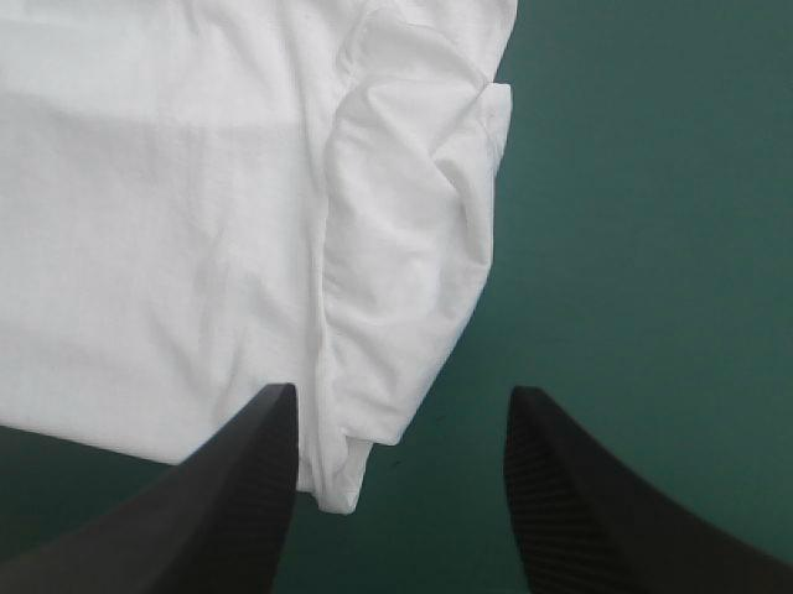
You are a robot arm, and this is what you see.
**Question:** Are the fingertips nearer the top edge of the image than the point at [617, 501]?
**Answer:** Yes.

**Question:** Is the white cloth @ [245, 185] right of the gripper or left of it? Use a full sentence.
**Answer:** To bring the tool in line with the white cloth @ [245, 185], nudge it left.

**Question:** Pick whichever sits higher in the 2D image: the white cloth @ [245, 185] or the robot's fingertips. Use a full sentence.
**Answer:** The white cloth @ [245, 185] is higher in the 2D image.

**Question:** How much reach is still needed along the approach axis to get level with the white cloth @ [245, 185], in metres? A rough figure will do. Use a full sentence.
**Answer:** In the gripper's forward direction, the gap from the tips to the white cloth @ [245, 185] measures 0.20 metres.

